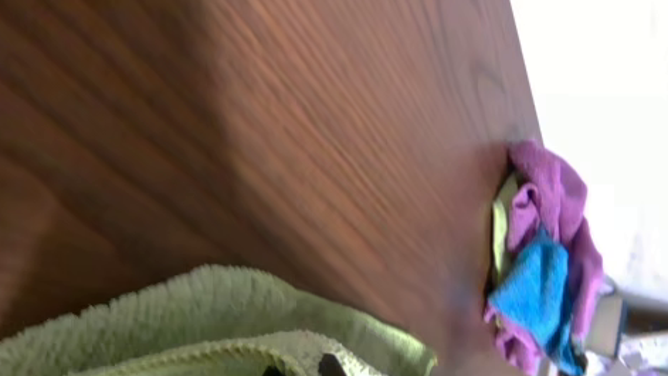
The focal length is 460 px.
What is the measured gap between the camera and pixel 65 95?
125mm

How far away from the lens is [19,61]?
114mm

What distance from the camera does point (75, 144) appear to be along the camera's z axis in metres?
0.128

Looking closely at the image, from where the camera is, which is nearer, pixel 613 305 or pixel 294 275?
pixel 294 275

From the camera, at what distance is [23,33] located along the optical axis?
114mm

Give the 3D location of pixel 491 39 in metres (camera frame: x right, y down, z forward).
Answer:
(0.139, -0.133, 0.430)

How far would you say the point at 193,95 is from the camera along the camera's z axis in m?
0.162

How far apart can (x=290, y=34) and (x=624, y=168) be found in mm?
708

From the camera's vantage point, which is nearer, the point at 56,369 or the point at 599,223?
the point at 56,369

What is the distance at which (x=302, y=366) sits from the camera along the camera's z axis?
8.1 centimetres

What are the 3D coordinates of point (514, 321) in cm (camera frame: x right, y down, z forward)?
(19.6, 14.7, 51.1)

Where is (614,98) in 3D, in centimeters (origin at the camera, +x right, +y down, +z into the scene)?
(34.6, -11.0, 60.0)

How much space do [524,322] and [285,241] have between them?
1.262 feet

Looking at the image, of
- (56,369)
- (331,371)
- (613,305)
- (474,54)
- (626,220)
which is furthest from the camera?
(613,305)

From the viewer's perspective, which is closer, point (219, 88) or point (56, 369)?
point (56, 369)

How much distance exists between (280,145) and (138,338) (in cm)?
9.8

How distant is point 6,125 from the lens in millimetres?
113

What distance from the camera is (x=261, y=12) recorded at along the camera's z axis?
7.31 inches

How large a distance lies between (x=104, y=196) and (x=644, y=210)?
0.944m

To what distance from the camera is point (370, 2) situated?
0.253m

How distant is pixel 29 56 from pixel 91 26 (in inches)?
0.80

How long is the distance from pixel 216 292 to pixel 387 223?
0.149 m

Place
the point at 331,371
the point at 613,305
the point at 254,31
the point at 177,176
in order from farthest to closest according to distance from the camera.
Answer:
the point at 613,305
the point at 254,31
the point at 177,176
the point at 331,371
